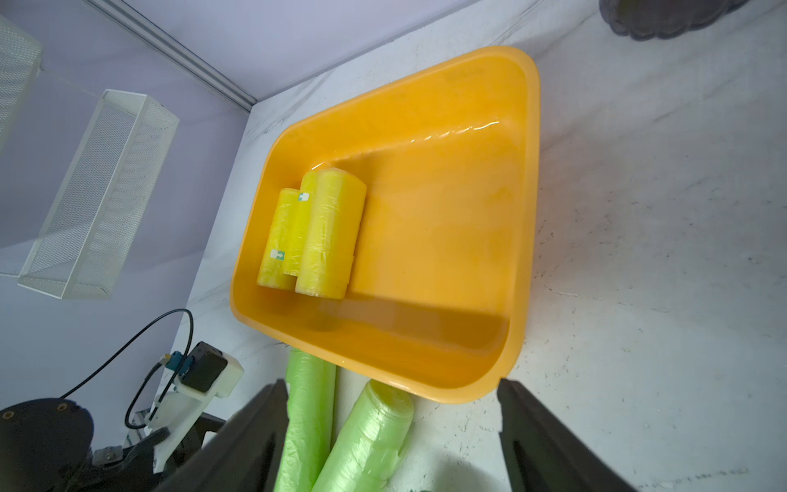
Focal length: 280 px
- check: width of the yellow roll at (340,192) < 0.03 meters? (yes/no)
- No.
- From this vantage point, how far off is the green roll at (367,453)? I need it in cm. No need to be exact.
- 21 centimeters.
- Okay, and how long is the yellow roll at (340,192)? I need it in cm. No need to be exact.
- 13 centimeters.
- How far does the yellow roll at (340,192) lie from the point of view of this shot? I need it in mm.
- 313 millimeters.
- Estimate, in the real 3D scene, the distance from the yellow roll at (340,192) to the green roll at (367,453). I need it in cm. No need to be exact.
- 23 centimeters.
